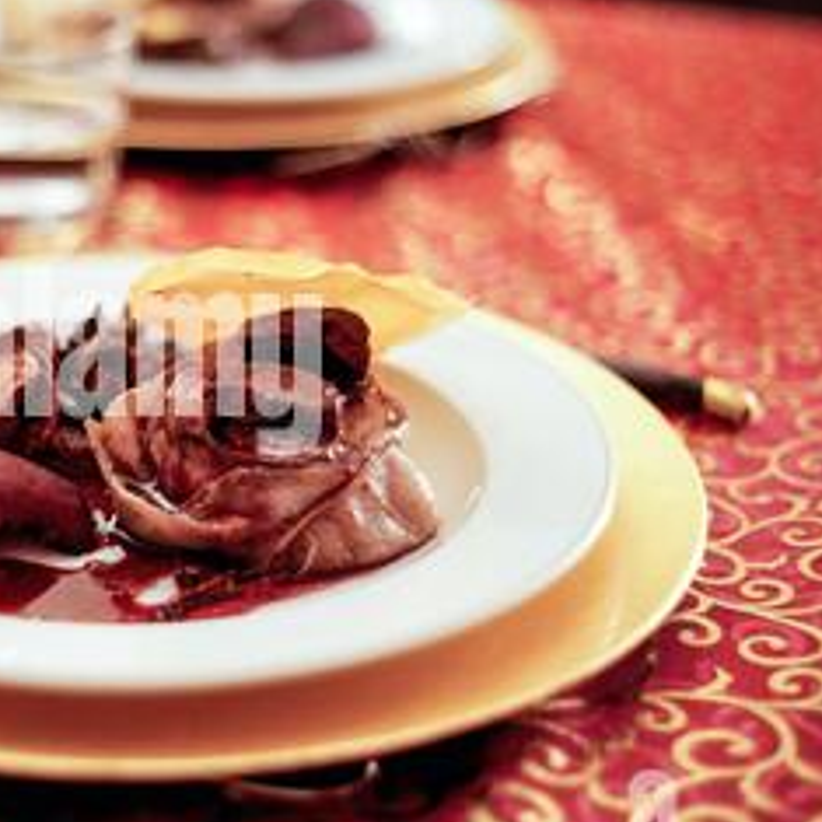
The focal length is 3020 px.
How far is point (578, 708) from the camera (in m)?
0.829
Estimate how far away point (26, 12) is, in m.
1.300
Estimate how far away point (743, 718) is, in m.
0.829
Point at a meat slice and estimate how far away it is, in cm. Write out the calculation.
Position in the image: (264, 470)
Endpoints: (92, 442), (431, 498)
Apparent size = sqrt((431 - 92)^2 + (498 - 442)^2) = 344 px
True size ≈ 9.7 cm
Depth = focal length * true size / apparent size = 3020 * 9.7 / 344 = 85.2 cm
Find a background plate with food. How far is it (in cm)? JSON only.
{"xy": [232, 26], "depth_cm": 132.4}
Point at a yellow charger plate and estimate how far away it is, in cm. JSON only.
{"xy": [131, 729], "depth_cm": 77.3}
